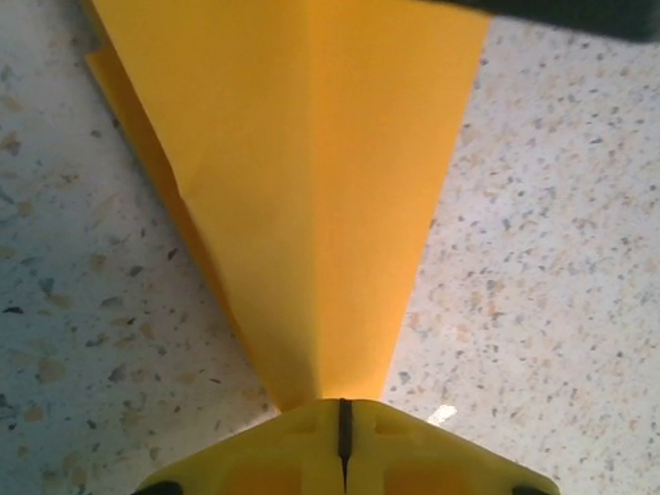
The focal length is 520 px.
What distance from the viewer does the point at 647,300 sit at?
178 mm

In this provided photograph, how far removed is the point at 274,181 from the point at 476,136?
0.057 metres

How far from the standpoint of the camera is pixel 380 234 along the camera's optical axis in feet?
0.341

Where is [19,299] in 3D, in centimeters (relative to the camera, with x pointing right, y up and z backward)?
(-4.6, -0.8, -7.7)

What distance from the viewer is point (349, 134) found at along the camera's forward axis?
3.80 inches

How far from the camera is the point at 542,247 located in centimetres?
14.1

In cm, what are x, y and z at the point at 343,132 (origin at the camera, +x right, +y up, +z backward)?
(0.3, 2.1, -9.6)

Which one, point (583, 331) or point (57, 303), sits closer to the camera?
point (57, 303)

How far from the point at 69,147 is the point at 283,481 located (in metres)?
0.057

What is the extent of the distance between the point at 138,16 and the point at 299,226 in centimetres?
4.0

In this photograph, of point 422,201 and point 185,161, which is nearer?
point 185,161

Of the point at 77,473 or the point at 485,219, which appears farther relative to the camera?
the point at 485,219

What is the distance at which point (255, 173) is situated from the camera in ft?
0.277

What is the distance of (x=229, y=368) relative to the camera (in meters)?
0.097

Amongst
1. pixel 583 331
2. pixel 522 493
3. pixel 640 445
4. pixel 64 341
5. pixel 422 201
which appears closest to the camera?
pixel 522 493

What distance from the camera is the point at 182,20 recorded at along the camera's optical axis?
0.075 m

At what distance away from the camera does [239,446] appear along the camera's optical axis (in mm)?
72

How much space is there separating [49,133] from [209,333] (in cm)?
4.2

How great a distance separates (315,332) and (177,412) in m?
0.028

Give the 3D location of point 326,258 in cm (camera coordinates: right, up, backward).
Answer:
(-0.1, -0.2, -9.6)

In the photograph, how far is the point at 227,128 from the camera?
81mm

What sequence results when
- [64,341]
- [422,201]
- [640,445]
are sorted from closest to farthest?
[64,341]
[422,201]
[640,445]

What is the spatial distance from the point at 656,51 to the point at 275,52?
13.2cm
